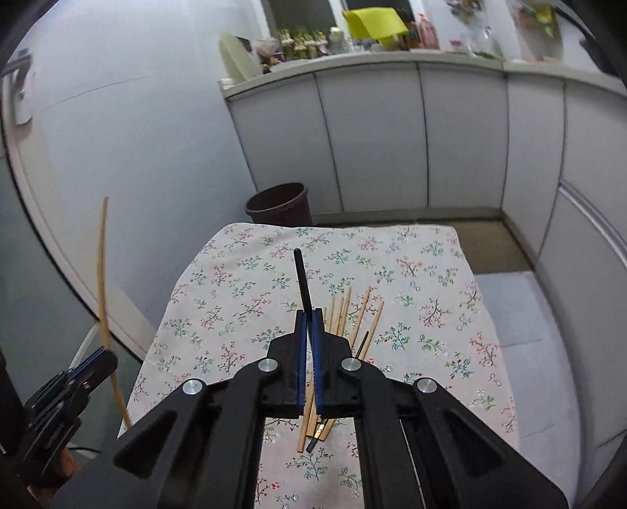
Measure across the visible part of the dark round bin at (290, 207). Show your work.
True span ~ 24.8 cm
Edges: (245, 206), (308, 204)
Span in pixels = sqrt((308 - 245)**2 + (206 - 204)**2) = 63 px
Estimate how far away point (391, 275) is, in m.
0.422
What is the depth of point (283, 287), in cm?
46.6
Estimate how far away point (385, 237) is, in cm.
50.9
